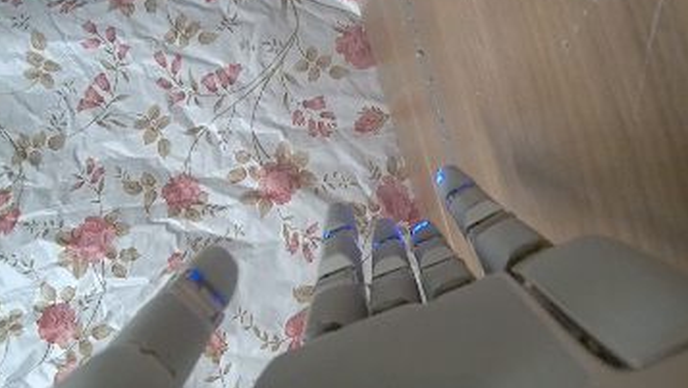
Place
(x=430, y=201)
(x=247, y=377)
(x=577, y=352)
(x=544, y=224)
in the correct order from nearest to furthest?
1. (x=577, y=352)
2. (x=544, y=224)
3. (x=430, y=201)
4. (x=247, y=377)

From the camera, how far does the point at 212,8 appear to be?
612mm

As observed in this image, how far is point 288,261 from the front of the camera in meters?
0.557

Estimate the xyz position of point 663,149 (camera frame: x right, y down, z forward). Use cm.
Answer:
(8.4, -1.1, 10.8)

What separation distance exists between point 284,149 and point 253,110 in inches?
2.51

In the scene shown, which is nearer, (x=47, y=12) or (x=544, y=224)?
(x=544, y=224)

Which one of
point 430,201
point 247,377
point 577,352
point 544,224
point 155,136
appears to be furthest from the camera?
point 155,136

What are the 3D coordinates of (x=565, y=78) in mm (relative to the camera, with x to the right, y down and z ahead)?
(77, -37, 145)

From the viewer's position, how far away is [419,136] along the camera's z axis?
0.432 meters

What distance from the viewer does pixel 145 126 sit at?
597mm

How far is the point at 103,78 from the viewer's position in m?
0.608

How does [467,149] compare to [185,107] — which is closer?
[467,149]

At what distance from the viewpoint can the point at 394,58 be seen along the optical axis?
17.64 inches

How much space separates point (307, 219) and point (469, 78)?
35.8 cm

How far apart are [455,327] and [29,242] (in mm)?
645

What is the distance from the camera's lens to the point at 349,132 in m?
0.589

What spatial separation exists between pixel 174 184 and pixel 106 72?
0.563ft

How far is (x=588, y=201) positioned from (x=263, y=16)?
1.800 ft

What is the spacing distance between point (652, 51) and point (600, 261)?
0.066 m

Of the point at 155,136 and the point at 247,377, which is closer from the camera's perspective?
the point at 247,377

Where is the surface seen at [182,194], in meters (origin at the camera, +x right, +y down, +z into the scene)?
(-0.207, 0.001, 0.576)

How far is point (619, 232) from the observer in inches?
5.41

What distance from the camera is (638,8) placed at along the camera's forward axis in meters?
0.105
